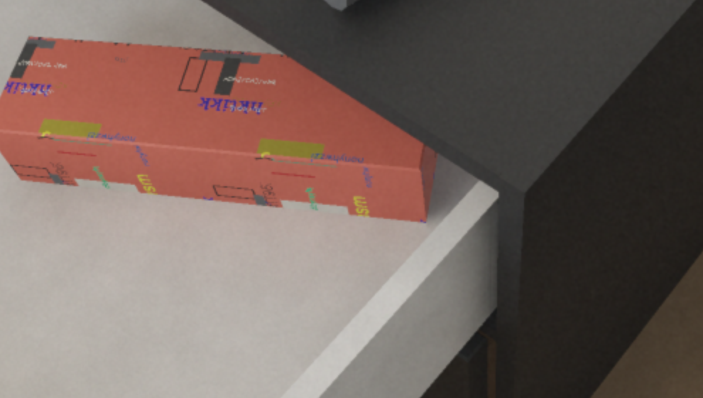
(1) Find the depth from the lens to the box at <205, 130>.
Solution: about 36.4 cm
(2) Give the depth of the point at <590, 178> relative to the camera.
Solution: about 30.3 cm
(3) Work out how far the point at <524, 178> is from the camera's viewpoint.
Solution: about 26.2 cm
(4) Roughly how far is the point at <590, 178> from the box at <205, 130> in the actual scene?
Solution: about 14.4 cm
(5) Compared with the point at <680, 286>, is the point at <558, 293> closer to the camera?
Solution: yes
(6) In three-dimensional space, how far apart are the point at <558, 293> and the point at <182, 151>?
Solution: about 14.8 cm
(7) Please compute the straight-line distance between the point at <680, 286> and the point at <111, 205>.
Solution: about 35.5 cm
